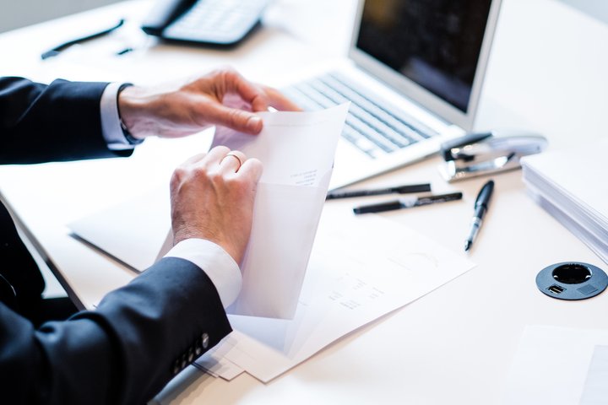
### From the camera's point of view, which is nearer: the white shirt cuff at (212, 266) or the black pen at (407, 202)?
white shirt cuff

### Compute the norm of the vector from the black pen at (407, 202) to the white shirt cuff at (212, 266). (in feet) Round it. Leave out the unit.
1

